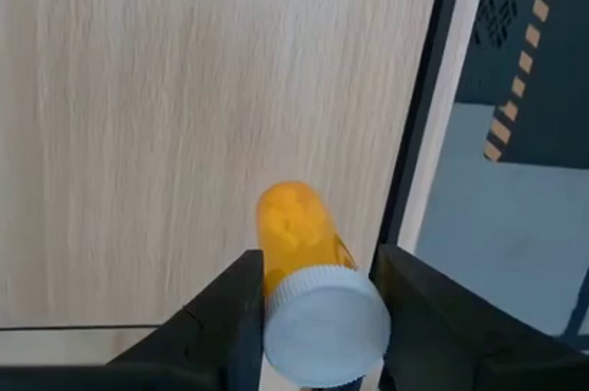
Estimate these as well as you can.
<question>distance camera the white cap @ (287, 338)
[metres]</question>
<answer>About 0.088 metres</answer>
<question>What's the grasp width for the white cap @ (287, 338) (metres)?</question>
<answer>About 0.024 metres</answer>
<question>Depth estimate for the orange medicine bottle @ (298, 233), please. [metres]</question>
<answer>About 0.117 metres</answer>
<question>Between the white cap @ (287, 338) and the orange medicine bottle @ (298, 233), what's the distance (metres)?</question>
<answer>About 0.034 metres</answer>
